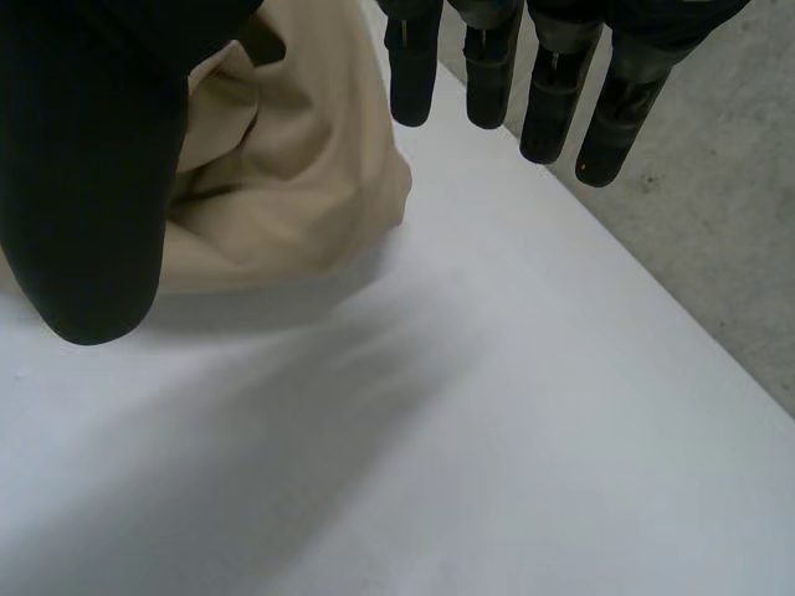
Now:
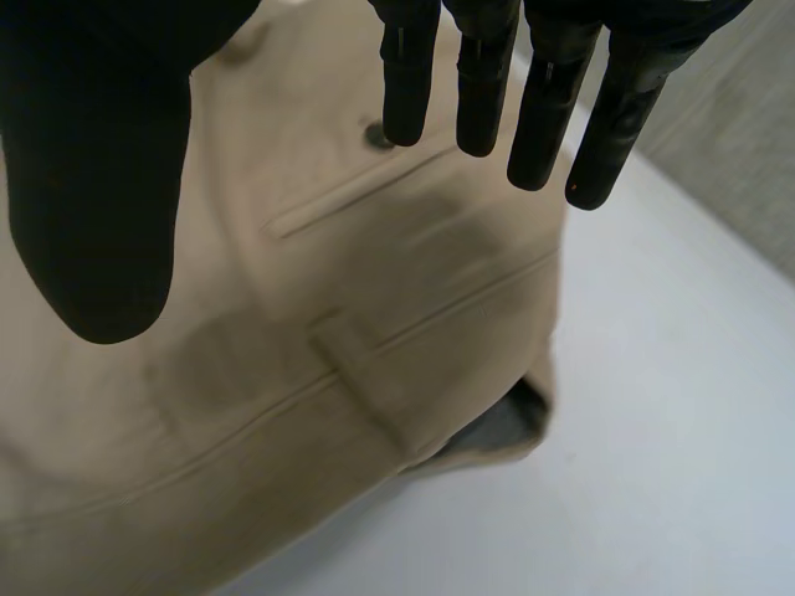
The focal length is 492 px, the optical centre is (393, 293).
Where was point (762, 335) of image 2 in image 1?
[560, 279]
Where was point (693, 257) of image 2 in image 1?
[515, 209]
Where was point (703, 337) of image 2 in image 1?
[494, 280]
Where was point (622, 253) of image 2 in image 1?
[432, 204]
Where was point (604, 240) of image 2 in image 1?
[416, 191]
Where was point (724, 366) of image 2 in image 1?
[507, 306]
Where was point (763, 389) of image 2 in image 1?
[541, 325]
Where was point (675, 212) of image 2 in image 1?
[511, 167]
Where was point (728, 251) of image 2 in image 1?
[556, 204]
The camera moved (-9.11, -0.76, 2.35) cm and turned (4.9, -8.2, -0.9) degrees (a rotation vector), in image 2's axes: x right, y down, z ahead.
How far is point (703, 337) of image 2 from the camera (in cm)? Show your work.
Match in image 1: (494, 280)
Lens distortion: small
Without the rotation = (494, 280) rotated by (-4.9, 8.2, 0.9) degrees = (570, 325)
Shift in x = 570 − 703 = -133 px
Pixels from centre = 570 − 393 = 177 px
Depth = (focal length × move right − pixels from centre × move ahead) / shift = (492 × (-9.11) − 177 × 2.35) / (-133) = (-4482.12 − 415.95) / (-133) = -4898.07 / (-133) = 36.8 cm
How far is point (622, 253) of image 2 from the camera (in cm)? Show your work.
Match in image 1: (432, 204)
Lens distortion: small
Without the rotation = (432, 204) rotated by (-4.9, 8.2, 0.9) degrees = (504, 247)
Shift in x = 504 − 622 = -118 px
Pixels from centre = 504 − 393 = 111 px
Depth = (focal length × move right − pixels from centre × move ahead) / shift = (492 × (-9.11) − 111 × 2.35) / (-118) = (-4482.12 − 260.85) / (-118) = -4742.97 / (-118) = 40.2 cm
